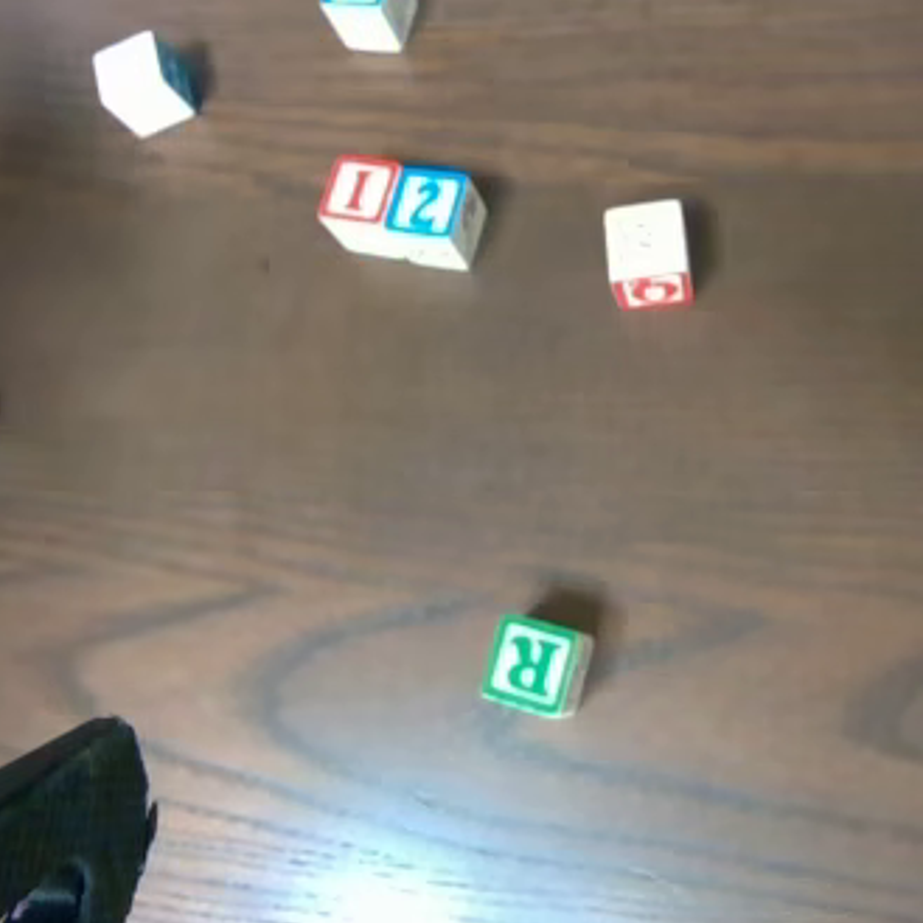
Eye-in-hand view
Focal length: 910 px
Question: I'm about to grab the green-edged cube. How wide is it? Reply in plain English.
Answer: I'd put it at 1.3 inches.

Question: Which is nearer to us in this shot, the red-edged block at <363, 178> or the green-edged cube? Reply in plain English.
Answer: The closer one is the green-edged cube.

Question: If you measured straight from the red-edged block at <363, 178> to the green-edged cube at <537, 669> with a ruler, what would you get? Reply in plain English.
Answer: ~8.3 inches

